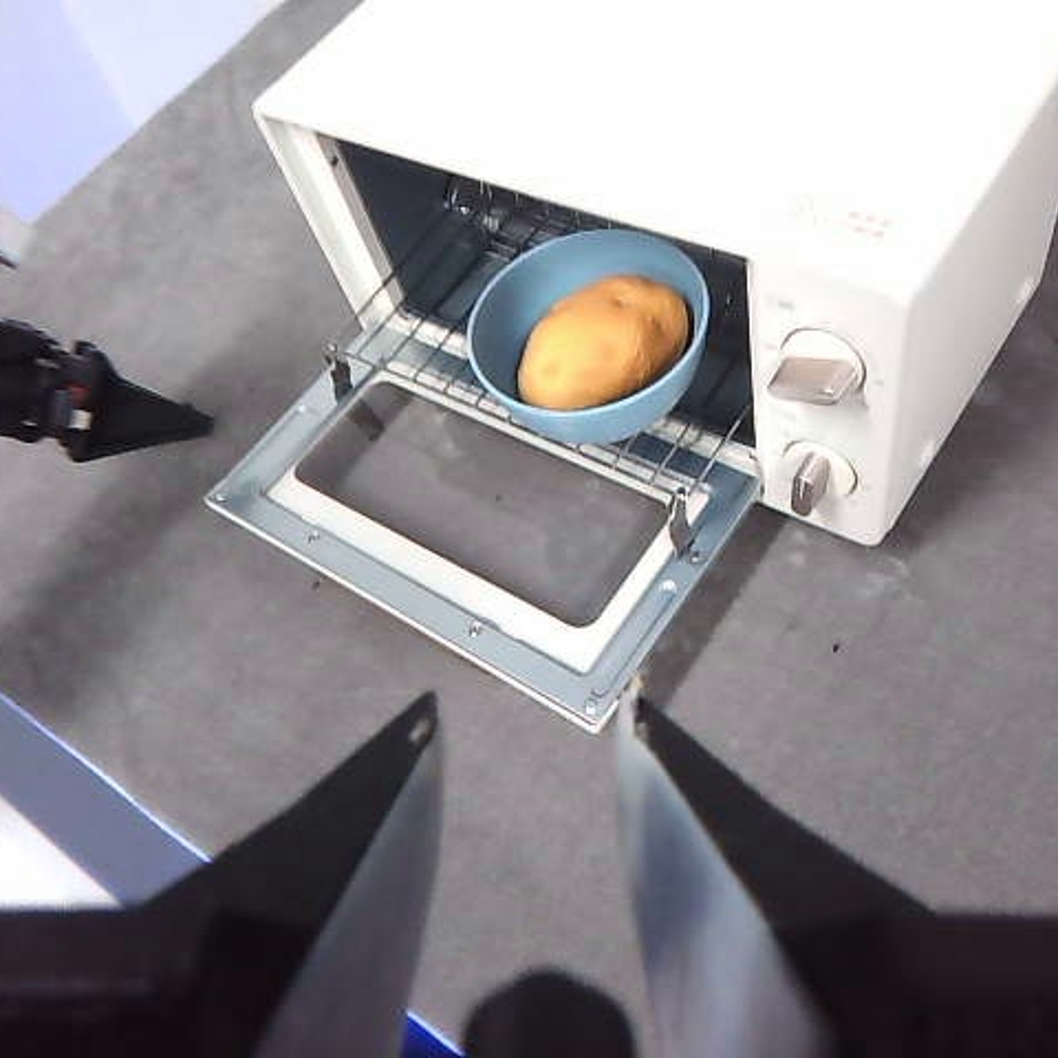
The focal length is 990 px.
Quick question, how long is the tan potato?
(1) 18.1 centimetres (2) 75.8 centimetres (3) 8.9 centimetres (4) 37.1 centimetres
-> 3
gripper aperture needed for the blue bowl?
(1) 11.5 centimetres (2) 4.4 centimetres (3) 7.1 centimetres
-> 1
